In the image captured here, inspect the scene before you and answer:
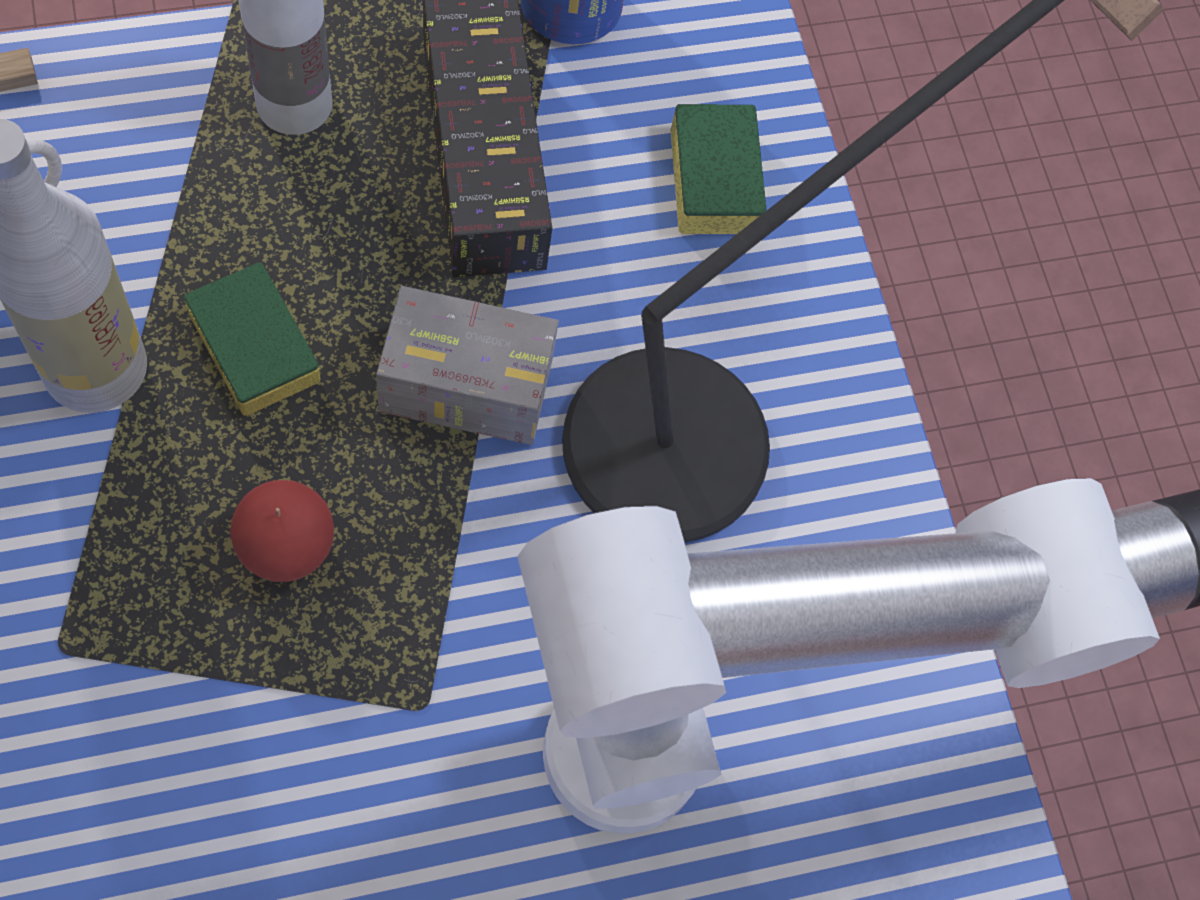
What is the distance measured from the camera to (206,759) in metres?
1.132

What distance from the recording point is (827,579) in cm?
84.0

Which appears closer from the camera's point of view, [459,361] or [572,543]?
[572,543]

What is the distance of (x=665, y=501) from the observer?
3.986 ft

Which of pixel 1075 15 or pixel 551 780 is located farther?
pixel 1075 15

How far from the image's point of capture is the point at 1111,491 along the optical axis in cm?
211.7

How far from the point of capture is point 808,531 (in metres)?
1.236

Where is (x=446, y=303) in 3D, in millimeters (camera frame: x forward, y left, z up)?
(1201, 110, 105)

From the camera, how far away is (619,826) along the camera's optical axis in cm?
111.0

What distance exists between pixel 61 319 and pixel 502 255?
33.5 centimetres

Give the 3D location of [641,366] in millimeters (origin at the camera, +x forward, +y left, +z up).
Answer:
(1254, -31, 63)

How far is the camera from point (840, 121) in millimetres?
2290

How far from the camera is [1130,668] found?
203.0cm

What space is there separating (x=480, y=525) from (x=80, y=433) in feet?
0.974

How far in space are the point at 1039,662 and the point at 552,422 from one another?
1.559 ft

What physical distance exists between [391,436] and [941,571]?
0.499m

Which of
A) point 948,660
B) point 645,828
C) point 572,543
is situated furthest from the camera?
point 948,660
